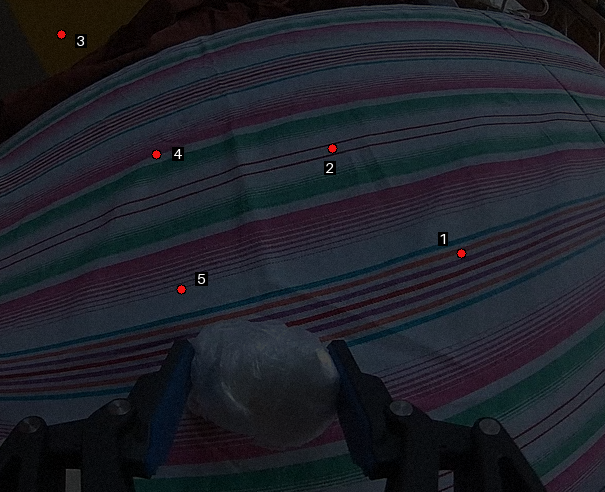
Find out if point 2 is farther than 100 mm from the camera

Yes

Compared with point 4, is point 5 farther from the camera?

No

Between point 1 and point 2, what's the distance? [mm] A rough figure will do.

93 mm

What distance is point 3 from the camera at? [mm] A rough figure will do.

474 mm

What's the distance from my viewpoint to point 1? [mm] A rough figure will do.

148 mm

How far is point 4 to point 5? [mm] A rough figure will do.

99 mm

